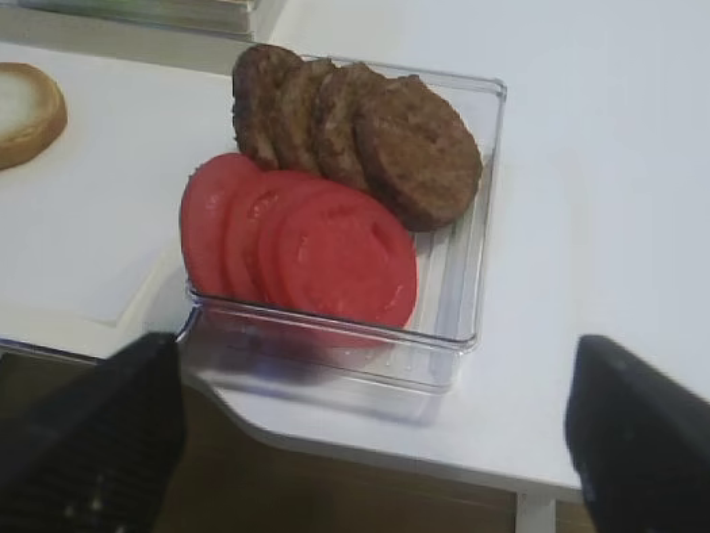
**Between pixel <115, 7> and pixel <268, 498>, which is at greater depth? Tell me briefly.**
Pixel <268, 498> is farther.

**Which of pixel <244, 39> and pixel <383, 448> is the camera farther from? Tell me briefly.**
I think pixel <244, 39>.

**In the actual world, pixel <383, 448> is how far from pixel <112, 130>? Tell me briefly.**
Approximately 27.3 cm.

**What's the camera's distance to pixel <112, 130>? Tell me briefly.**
About 43.3 cm.

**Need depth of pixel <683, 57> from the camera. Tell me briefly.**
Around 49.0 cm.

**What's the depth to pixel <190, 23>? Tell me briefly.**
About 46.6 cm.

